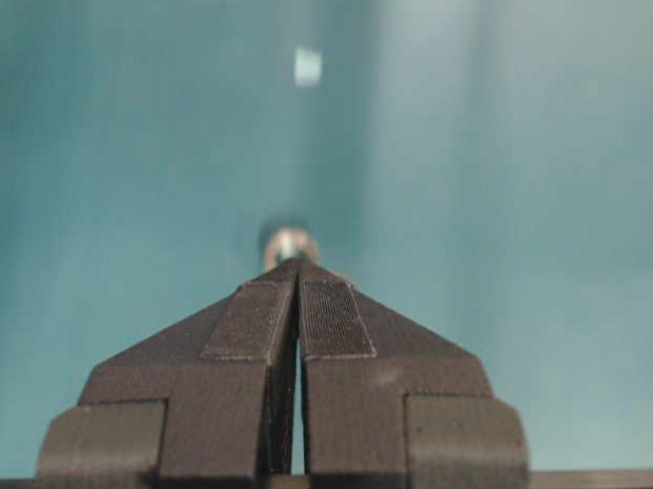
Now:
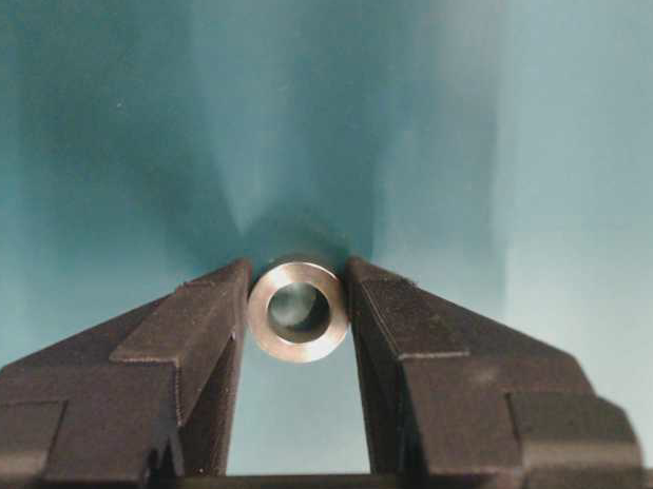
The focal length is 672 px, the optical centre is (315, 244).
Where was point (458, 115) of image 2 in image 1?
[378, 154]
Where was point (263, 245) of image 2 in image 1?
[272, 213]
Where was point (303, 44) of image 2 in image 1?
[300, 113]
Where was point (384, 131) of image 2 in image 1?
[340, 158]
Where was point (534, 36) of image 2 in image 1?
[417, 118]
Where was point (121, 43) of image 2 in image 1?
[209, 105]
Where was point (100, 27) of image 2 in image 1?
[199, 96]
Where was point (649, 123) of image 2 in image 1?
[477, 165]
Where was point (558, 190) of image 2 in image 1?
[431, 196]
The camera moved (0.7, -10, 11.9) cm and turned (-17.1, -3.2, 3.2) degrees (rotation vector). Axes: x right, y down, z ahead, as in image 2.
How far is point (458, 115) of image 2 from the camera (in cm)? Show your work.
Same point in image 1: (378, 154)
Lens distortion: small
With the camera's turn undone = (378, 154) rotated by (17.1, 3.2, -3.2) degrees = (412, -72)
Shift in y = -72 − 115 = -187 px
Pixels from centre = -72 − 244 = -316 px
Depth = (focal length × move down − pixels from centre × move ahead) ÷ shift = (672 × (-10) − (-316) × 11.9) ÷ (-187) = (-6720 − (-3760.4)) ÷ (-187) = -2959.6 ÷ (-187) = 15.8 cm
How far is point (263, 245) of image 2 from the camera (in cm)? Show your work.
Same point in image 1: (272, 213)
Lens distortion: small
With the camera's turn undone = (272, 213) rotated by (17.1, 3.2, -3.2) degrees = (301, 5)
Shift in y = 5 − 245 = -240 px
Pixels from centre = 5 − 244 = -239 px
Depth = (focal length × move down − pixels from centre × move ahead) ÷ shift = (672 × (-10) − (-239) × 11.9) ÷ (-240) = (-6720 − (-2844.1)) ÷ (-240) = -3875.9 ÷ (-240) = 16.1 cm
